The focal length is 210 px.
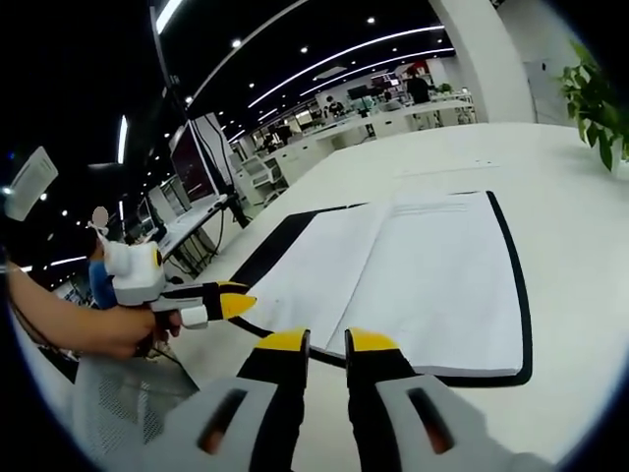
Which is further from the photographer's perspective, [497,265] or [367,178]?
[367,178]

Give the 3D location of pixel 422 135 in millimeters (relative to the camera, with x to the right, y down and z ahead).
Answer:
(441, -468, 757)

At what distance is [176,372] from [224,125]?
6.256 meters

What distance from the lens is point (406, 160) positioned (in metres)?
0.552

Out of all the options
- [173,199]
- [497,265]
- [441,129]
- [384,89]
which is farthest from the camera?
[173,199]

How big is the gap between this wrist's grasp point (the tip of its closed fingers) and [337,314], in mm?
95

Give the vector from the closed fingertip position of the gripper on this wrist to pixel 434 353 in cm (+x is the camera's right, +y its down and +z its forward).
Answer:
(8.8, 3.0, 0.8)

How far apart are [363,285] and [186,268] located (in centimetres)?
183.4

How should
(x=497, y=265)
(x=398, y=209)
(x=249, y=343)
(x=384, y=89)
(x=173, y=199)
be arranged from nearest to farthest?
(x=497, y=265) → (x=249, y=343) → (x=398, y=209) → (x=384, y=89) → (x=173, y=199)

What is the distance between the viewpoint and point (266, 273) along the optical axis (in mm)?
360

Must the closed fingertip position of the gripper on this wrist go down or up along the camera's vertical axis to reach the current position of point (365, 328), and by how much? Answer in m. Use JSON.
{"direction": "down", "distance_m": 0.024}

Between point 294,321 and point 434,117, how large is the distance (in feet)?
15.843

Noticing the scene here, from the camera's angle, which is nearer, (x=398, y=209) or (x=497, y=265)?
(x=497, y=265)

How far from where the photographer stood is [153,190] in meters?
4.142

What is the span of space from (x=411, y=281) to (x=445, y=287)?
0.040 metres

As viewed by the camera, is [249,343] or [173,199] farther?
[173,199]

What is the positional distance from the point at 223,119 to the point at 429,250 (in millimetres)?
6329

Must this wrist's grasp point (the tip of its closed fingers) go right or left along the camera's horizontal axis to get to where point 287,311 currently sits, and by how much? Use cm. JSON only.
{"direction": "left", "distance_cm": 4.9}

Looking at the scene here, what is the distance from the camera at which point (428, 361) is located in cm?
13.0

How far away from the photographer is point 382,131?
2009mm

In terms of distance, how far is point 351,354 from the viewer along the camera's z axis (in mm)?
86

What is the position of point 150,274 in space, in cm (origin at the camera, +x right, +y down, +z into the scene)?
(-18.8, 3.7, 16.8)

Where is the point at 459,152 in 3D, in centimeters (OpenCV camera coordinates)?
(38.9, -25.1, 45.7)

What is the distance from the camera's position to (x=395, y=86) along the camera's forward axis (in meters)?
3.555

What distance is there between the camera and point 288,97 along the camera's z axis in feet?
16.322

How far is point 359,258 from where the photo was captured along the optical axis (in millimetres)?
280

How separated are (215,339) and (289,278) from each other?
0.158 m
